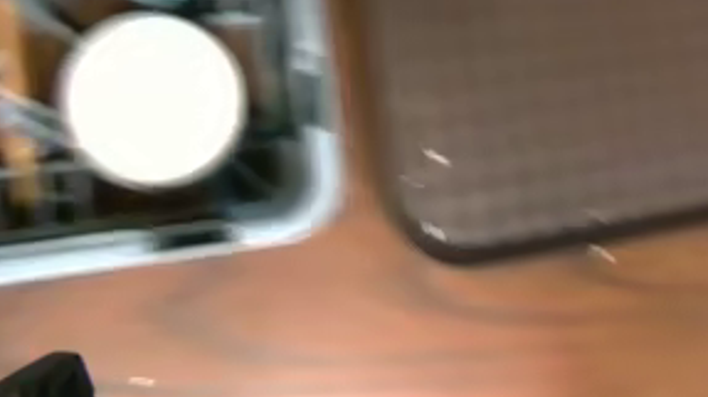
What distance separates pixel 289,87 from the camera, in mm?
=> 304 millimetres.
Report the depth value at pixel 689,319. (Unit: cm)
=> 42.8 centimetres.
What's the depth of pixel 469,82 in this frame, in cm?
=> 41.0 centimetres.
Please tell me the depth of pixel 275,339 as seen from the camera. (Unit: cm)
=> 39.6 centimetres.
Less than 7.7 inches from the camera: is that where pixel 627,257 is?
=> Nope.
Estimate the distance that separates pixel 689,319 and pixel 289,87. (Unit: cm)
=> 26.5 centimetres.
